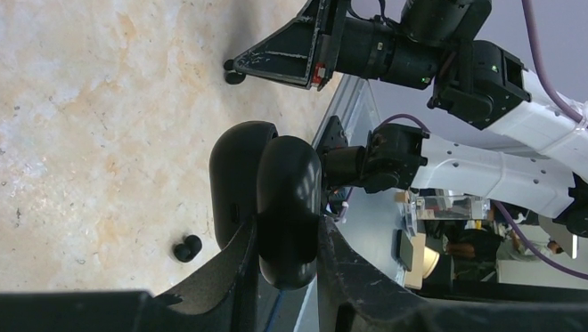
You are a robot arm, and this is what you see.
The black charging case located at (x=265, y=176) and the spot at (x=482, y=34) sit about 70 cm from each other.
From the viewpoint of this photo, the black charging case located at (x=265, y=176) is 13 cm away.
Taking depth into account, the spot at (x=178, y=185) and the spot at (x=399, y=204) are 77 cm apart.
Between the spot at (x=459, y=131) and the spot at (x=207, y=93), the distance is 65 cm.
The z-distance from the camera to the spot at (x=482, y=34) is 69 cm.
